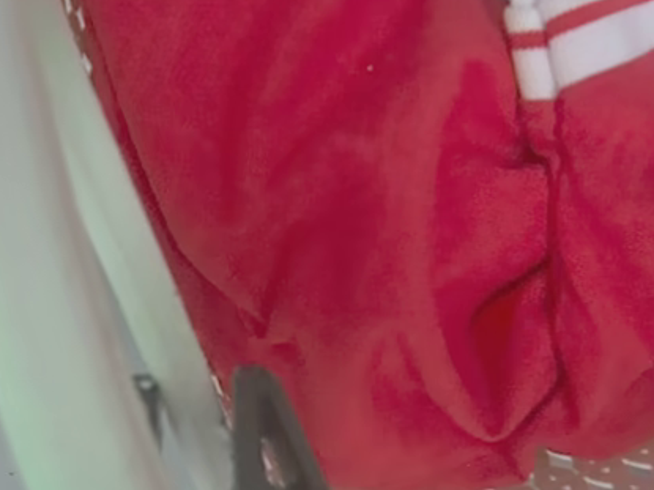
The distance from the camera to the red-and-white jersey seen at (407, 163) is 20 cm.
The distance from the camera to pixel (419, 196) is 20 cm.
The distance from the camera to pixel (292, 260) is 19 cm.
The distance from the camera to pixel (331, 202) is 20 cm.
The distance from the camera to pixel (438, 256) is 20 cm.
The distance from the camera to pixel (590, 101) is 21 cm.
